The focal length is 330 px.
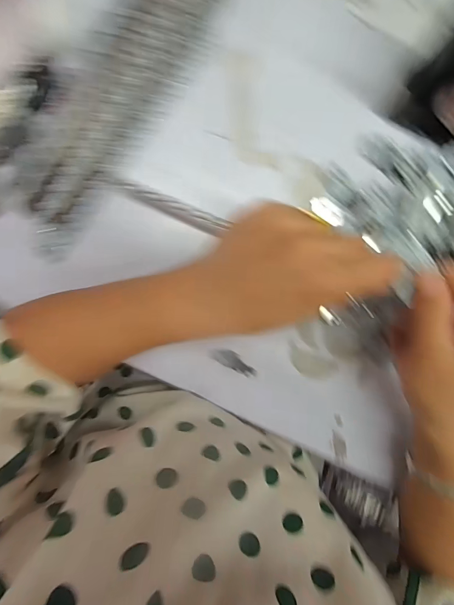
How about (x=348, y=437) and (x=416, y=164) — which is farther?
(x=348, y=437)

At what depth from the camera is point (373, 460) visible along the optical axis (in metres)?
0.329

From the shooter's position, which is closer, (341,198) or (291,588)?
(291,588)

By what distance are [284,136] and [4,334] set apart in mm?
283

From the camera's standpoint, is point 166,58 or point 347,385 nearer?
point 166,58

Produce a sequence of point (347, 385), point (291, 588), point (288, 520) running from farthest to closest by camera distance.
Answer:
point (347, 385), point (288, 520), point (291, 588)

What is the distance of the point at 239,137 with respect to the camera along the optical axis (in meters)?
0.303

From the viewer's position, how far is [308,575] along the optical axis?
8.31 inches

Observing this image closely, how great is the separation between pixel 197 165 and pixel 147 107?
6.3cm

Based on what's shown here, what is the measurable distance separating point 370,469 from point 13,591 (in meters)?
0.306

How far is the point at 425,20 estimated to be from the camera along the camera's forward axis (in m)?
0.271

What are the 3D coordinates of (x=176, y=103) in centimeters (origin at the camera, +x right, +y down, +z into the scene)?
(-4.4, -17.6, 29.4)

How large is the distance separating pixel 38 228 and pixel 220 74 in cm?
21.2

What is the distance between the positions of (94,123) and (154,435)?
265mm

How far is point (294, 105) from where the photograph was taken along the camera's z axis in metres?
0.295

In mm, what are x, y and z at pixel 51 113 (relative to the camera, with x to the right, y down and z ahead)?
(-151, -163, 286)

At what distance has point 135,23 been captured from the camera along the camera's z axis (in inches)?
10.82

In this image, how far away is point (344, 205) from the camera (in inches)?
11.83

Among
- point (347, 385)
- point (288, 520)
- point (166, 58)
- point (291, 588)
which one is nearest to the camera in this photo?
point (291, 588)

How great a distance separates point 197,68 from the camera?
0.289m

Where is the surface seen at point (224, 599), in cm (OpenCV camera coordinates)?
(-0.1, 16.0, 17.6)

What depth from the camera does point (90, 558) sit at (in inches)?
6.68

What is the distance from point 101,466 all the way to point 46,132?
272 millimetres
